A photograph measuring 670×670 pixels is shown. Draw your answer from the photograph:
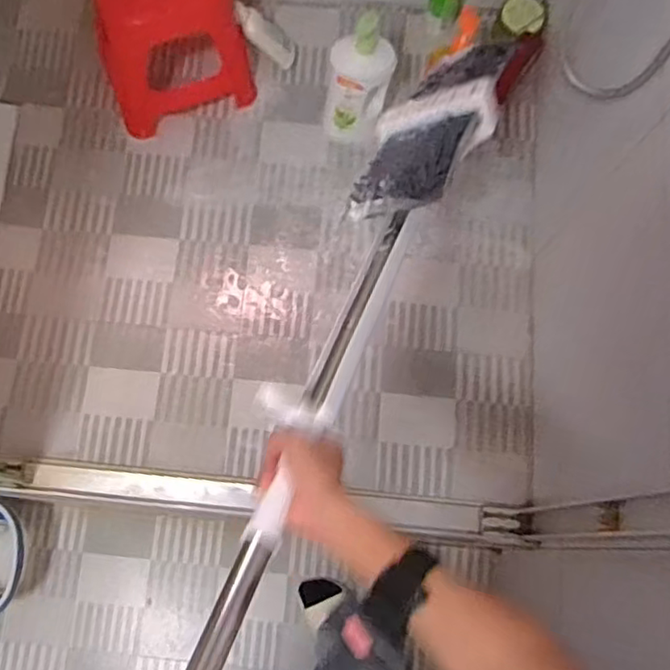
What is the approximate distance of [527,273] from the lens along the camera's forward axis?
1.387 metres

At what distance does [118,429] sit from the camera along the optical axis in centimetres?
119.1

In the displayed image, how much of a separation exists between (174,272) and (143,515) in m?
0.523

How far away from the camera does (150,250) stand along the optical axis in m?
1.338

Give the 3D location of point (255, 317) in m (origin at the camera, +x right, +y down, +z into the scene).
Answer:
(-0.172, -0.030, 1.302)

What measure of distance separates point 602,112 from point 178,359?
856mm

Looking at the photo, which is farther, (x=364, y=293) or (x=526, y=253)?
(x=526, y=253)

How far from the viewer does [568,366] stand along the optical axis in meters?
1.155

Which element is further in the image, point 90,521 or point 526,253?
point 526,253

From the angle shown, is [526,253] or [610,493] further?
[526,253]

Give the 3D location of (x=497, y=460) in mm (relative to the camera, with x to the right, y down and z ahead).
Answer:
(307, 250, 1222)

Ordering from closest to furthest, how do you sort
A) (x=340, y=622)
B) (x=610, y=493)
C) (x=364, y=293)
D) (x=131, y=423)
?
(x=340, y=622), (x=364, y=293), (x=610, y=493), (x=131, y=423)

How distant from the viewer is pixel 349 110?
1398 millimetres

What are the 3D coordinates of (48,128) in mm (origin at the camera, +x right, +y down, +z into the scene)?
(-656, -460, 1423)

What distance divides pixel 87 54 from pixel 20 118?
8.40 inches

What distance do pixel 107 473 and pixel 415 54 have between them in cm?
118.7

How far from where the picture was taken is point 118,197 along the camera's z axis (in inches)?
54.25

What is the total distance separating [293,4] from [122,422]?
1.055m

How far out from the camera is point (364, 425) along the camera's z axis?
1.235m

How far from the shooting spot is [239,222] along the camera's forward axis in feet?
4.540

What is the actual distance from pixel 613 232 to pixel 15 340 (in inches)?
44.17

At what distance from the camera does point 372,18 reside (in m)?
1.224

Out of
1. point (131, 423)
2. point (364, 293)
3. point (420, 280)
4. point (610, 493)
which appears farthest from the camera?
point (420, 280)
